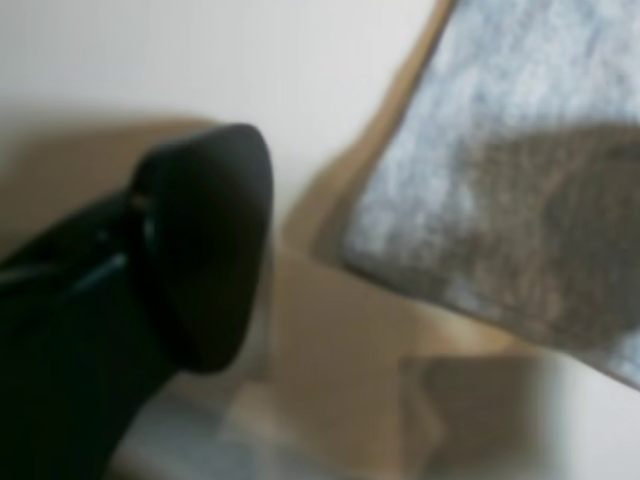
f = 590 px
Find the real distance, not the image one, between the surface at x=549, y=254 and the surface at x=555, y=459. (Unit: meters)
approximately 0.042 meters
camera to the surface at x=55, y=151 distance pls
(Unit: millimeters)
approximately 127 millimeters
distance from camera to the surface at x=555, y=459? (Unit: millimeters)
approximately 114 millimeters
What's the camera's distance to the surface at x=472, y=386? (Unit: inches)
approximately 4.5 inches
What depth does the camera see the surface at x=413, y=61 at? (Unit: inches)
approximately 4.3 inches
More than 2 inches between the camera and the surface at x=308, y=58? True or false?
true
